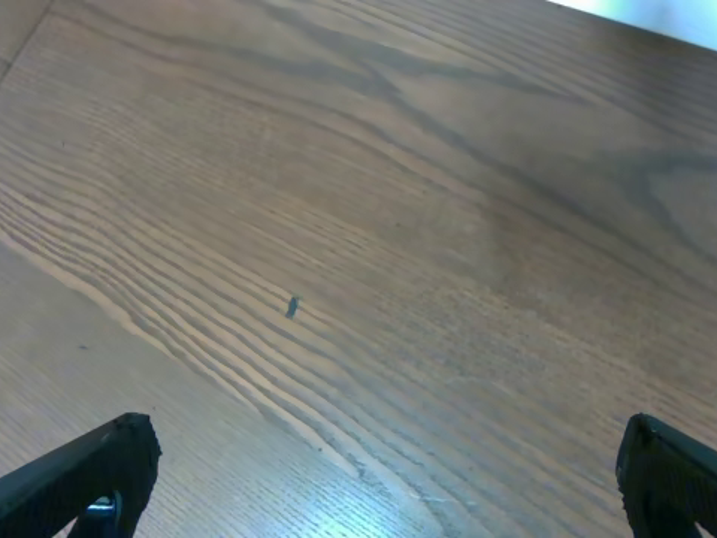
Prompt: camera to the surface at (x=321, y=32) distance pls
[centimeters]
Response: approximately 39.1cm

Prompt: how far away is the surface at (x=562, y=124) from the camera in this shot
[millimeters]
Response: approximately 327mm

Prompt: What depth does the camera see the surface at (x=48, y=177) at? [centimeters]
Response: approximately 42.1cm

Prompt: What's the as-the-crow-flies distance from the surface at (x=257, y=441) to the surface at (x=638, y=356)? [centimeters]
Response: approximately 24.8cm

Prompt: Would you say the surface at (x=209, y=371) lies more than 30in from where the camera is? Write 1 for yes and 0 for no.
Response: 0

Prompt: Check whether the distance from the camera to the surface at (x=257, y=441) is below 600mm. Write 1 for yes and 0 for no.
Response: 1

